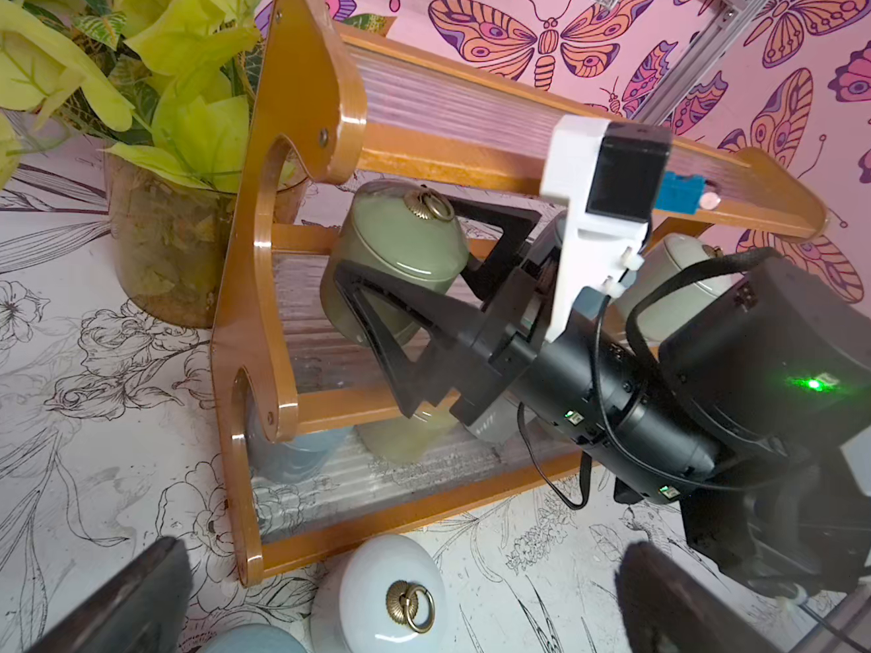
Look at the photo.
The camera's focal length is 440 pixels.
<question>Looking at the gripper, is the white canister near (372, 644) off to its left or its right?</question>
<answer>left</answer>
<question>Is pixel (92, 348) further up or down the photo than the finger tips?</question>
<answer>up</answer>
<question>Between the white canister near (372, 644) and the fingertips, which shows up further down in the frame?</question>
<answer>the white canister near (372, 644)</answer>
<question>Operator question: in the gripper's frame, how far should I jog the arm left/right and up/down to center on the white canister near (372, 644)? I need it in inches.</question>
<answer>0.8 left, 7.4 down</answer>
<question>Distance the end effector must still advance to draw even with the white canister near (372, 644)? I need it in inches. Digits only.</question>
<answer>3.4</answer>
